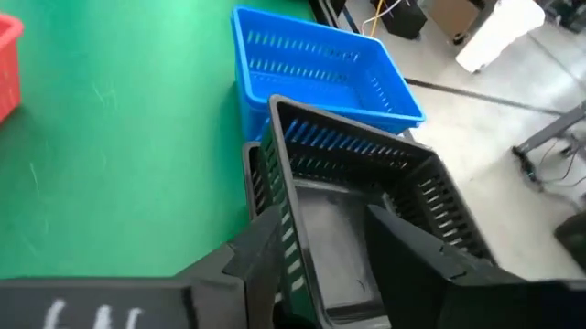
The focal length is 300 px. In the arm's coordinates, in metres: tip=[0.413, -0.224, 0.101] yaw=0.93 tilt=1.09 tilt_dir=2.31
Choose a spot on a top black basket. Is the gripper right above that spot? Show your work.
Top black basket: pixel (367, 183)
Spot straight below the gripper: (308, 233)
Offset right in the image ≈ 0.079 m
Offset up in the image ≈ 0.088 m
Image right, in the arm's axes = (cos(yaw), sin(yaw)) = (cos(0.93), sin(0.93)) = (0.598, 0.802)
Image up, in the arm's axes = (-sin(yaw), cos(yaw)) = (-0.802, 0.598)
Move = offset right × image right + offset up × image up = 0.079 × (0.598, 0.802) + 0.088 × (-0.802, 0.598) = (-0.023, 0.116) m
Target = tip + move = (0.413, -0.224) + (-0.023, 0.116) = (0.390, -0.108) m
Length of the move = √((-0.023)² + 0.116²) = 0.118 m
Lined up (within 0.02 m)? 0.118 ≥ 0.02, so no
